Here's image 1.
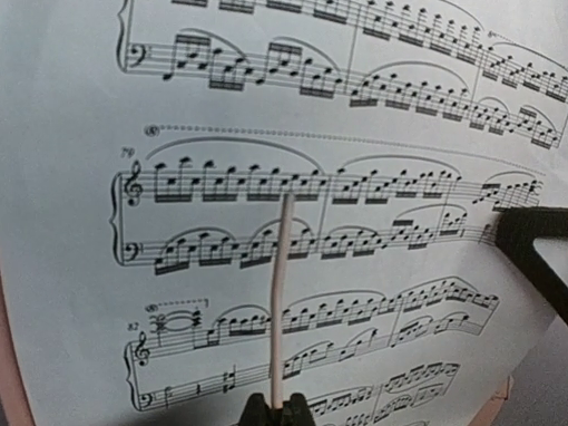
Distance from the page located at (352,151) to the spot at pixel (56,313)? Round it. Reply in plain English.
Approximately 0.08 m.

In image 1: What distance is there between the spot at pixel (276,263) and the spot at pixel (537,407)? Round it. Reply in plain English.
About 0.85 m, straight-line.

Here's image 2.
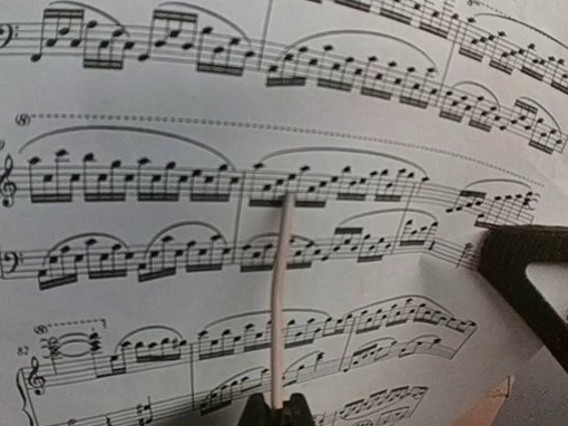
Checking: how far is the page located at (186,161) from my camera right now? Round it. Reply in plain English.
Close to 0.07 m.

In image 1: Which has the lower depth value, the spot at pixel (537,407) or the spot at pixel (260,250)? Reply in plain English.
The closer one is the spot at pixel (260,250).

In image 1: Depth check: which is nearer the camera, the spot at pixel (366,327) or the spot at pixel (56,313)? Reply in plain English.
It looks like the spot at pixel (56,313) is nearer.

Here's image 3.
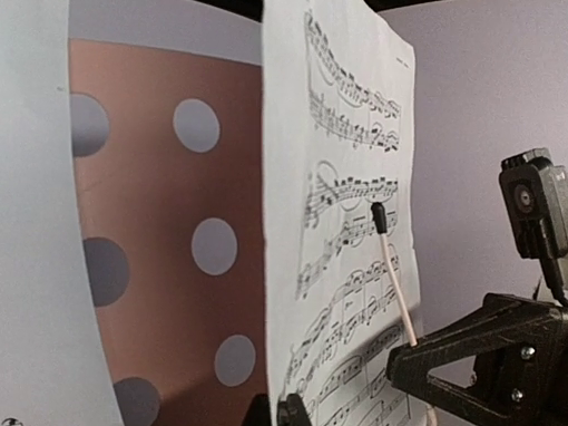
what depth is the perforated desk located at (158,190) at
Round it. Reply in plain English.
Maybe 0.12 m.

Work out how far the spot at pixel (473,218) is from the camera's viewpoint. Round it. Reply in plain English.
Its depth is about 0.56 m.

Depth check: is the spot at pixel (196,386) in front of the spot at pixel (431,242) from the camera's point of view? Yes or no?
Yes

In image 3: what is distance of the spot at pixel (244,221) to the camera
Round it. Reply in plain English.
0.15 m or so.

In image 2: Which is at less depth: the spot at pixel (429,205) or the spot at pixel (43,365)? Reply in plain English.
It looks like the spot at pixel (43,365) is nearer.

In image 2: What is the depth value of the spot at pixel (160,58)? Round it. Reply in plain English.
It's roughly 0.06 m from the lens.

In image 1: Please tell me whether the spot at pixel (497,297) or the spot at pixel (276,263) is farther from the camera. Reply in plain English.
I'd go with the spot at pixel (497,297).

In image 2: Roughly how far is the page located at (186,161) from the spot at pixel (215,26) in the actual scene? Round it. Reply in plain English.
Close to 0.03 m.

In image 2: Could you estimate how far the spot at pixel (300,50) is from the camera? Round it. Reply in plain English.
It's roughly 0.07 m from the lens.

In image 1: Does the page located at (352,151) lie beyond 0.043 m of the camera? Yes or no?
Yes

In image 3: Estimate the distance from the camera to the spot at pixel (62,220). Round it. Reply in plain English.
Roughly 0.09 m from the viewpoint.

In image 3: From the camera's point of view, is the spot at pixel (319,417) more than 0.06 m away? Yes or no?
Yes

